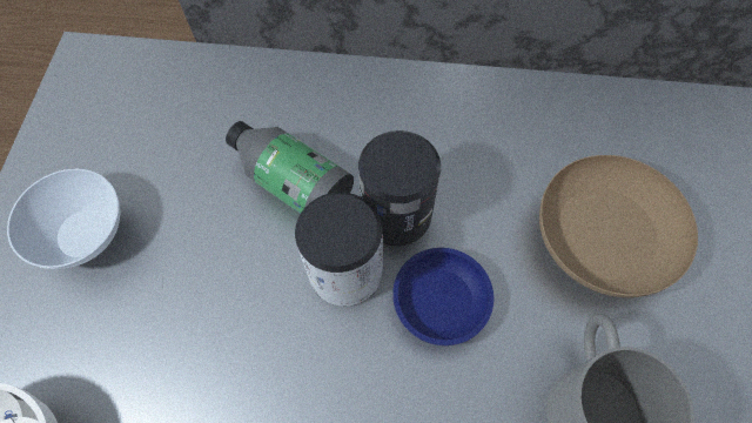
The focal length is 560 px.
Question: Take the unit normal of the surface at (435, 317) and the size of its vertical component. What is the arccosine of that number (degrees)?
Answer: 0

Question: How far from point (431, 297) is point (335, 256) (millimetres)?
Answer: 136

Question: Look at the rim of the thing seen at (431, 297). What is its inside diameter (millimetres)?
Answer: 86

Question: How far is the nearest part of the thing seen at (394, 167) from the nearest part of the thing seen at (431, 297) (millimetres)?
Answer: 19

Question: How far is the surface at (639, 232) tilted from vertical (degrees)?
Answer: 90

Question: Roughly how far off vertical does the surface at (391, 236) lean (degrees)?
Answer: 0

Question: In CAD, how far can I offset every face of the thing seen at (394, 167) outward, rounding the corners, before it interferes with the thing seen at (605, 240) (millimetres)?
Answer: 105

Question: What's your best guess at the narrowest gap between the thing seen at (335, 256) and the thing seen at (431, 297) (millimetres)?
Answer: 15

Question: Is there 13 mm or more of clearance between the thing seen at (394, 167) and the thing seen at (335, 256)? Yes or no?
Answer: No.

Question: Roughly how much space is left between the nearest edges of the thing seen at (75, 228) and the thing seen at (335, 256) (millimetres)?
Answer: 187

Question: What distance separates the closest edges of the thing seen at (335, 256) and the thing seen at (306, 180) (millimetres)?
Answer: 13

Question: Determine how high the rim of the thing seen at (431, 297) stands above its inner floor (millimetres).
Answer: 18

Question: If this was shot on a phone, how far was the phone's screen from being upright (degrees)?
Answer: 65

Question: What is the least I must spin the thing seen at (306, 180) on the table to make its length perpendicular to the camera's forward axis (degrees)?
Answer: 36

